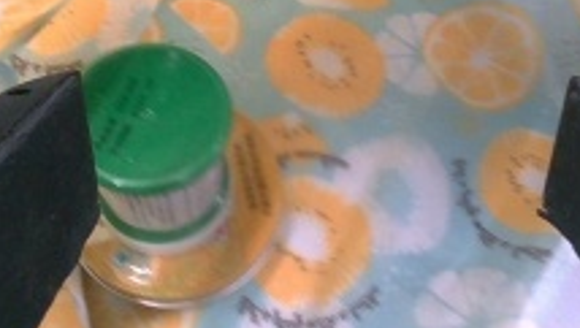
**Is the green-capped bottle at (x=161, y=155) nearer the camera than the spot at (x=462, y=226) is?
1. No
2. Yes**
2

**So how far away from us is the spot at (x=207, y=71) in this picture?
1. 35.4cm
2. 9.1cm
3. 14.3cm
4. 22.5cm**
3

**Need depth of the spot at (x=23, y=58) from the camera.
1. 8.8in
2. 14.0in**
1

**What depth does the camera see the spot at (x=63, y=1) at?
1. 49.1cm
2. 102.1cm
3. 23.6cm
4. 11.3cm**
3

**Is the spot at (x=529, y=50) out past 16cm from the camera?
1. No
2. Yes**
2

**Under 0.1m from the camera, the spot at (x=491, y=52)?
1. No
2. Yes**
1

